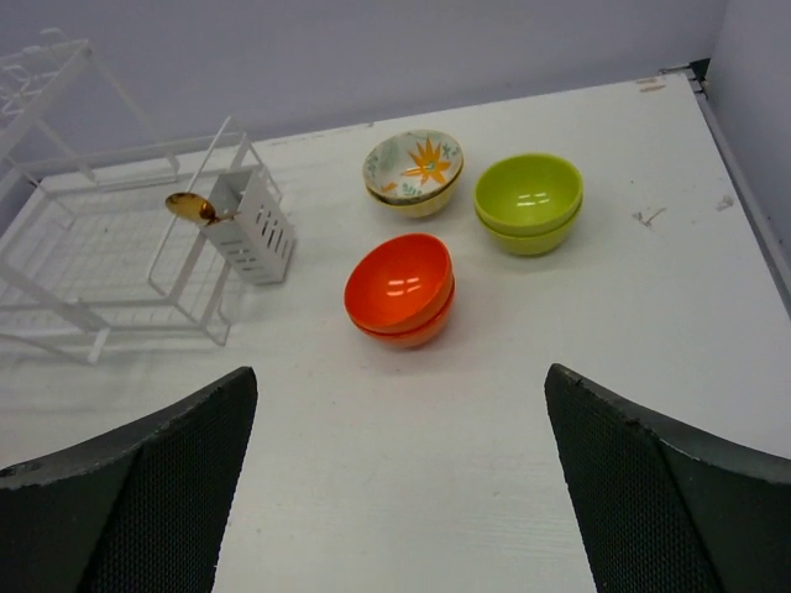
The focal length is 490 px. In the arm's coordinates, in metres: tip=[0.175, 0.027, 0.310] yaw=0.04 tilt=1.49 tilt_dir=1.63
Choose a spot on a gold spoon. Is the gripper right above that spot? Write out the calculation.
Gold spoon: pixel (192, 208)
Where the gripper would land: (498, 533)
Offset right in the image: about -0.243 m
Offset up in the image: about 0.265 m
Image right, in the arm's axes = (cos(yaw), sin(yaw)) = (cos(0.04), sin(0.04)) = (0.999, 0.040)
Image up, in the arm's axes = (-sin(yaw), cos(yaw)) = (-0.040, 0.999)
Move = offset right * image right + offset up * image up = -0.243 * (0.999, 0.040) + 0.265 * (-0.040, 0.999) = (-0.253, 0.255) m
Goal = tip + move = (0.175, 0.027) + (-0.253, 0.255) = (-0.078, 0.282) m
Distance to move = sqrt((-0.253)^2 + 0.255^2) = 0.359 m
Lined up (within 0.02 m)? 0.359 >= 0.02, so no
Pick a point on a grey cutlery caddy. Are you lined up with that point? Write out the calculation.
Grey cutlery caddy: pixel (251, 225)
Where the gripper would land: (498, 533)
Offset right in the image: about -0.225 m
Offset up in the image: about 0.301 m
Image right, in the arm's axes = (cos(yaw), sin(yaw)) = (cos(0.04), sin(0.04)) = (0.999, 0.040)
Image up, in the arm's axes = (-sin(yaw), cos(yaw)) = (-0.040, 0.999)
Move = offset right * image right + offset up * image up = -0.225 * (0.999, 0.040) + 0.301 * (-0.040, 0.999) = (-0.237, 0.292) m
Goal = tip + move = (0.175, 0.027) + (-0.237, 0.292) = (-0.062, 0.319) m
Distance to move = sqrt((-0.237)^2 + 0.292^2) = 0.376 m
Lined up (within 0.02 m)? 0.376 >= 0.02, so no
